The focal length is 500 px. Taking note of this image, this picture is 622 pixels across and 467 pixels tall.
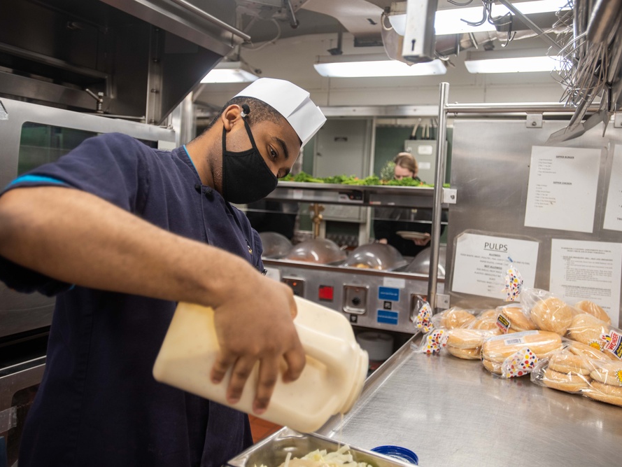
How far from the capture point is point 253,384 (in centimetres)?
76

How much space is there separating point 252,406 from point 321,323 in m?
0.17

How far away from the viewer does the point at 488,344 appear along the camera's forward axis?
1753mm

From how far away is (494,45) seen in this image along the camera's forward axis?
449 centimetres

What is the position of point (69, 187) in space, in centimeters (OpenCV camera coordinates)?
(-36, -7, 73)

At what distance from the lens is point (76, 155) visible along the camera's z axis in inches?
33.7

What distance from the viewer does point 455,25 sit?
285 centimetres

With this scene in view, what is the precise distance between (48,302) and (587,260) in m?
2.21

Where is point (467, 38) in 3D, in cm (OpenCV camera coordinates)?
(116, -145, 372)

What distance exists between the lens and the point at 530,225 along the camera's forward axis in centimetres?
209

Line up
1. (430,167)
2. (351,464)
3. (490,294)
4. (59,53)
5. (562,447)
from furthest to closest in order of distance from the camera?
(430,167)
(59,53)
(490,294)
(562,447)
(351,464)

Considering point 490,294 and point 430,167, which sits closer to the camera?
point 490,294

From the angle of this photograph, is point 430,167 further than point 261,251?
Yes

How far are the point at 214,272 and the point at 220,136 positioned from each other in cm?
72

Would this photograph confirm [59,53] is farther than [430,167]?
No

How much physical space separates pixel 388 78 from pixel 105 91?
180 inches

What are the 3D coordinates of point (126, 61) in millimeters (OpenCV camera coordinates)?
(-1021, -951, 2771)

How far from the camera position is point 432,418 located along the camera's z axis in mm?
1357

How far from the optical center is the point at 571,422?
1.39 meters

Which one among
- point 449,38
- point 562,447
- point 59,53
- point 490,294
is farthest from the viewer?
point 449,38

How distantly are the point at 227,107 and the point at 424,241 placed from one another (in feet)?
10.6

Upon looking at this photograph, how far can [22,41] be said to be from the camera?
7.74 ft

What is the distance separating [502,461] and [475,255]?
1124 mm
